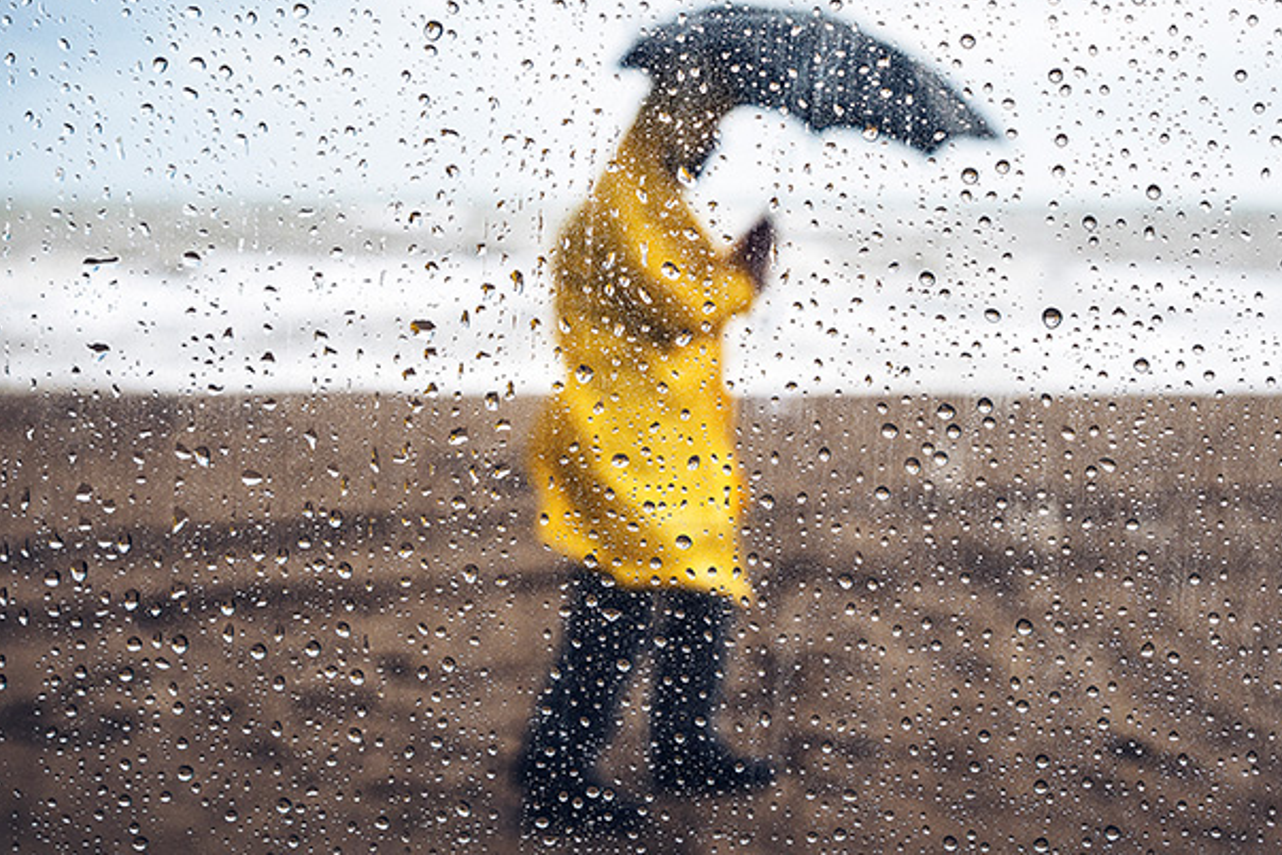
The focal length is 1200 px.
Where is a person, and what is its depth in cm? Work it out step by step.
Pixel: (645, 473)
Opposite edges: (619, 830), (664, 84)
Span in the image = √((664 − 619)² + (830 − 84)²) = 747 px
Physical span ≈ 170.4 cm
Distance = focal length × physical span ÷ span in the image = 1200 × 170.4 ÷ 747 = 273.7 cm
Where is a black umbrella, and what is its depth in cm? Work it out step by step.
Pixel: (808, 71)
Opposite edges: (647, 32), (991, 130)
Span in the image = √((991 − 647)² + (130 − 32)²) = 358 px
Physical span ≈ 79.4 cm
Distance = focal length × physical span ÷ span in the image = 1200 × 79.4 ÷ 358 = 266.1 cm
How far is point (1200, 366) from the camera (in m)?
2.658
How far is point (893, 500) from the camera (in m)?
2.698
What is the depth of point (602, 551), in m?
2.755
